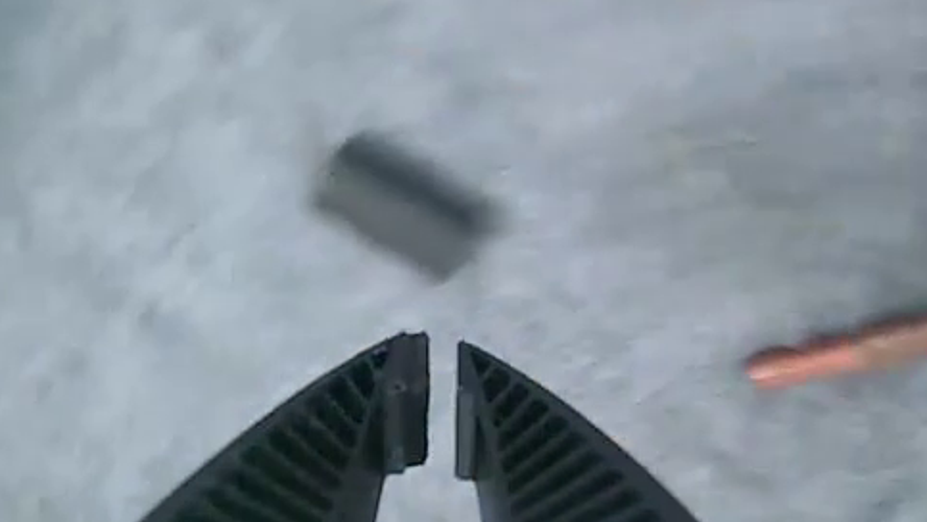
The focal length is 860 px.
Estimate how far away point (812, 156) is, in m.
0.195
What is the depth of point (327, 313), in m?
0.211
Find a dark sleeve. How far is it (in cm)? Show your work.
Location: (405, 206)
Endpoints: (329, 158), (479, 248)
Span in pixels = √((479 - 329)² + (248 - 158)²) = 175 px
True span ≈ 4.0 cm
Distance = focal length · true span / span in pixels = 860 · 4.0 / 175 = 19.7 cm
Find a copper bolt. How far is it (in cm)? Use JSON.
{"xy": [924, 336], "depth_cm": 20.5}
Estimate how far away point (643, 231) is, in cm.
20.3
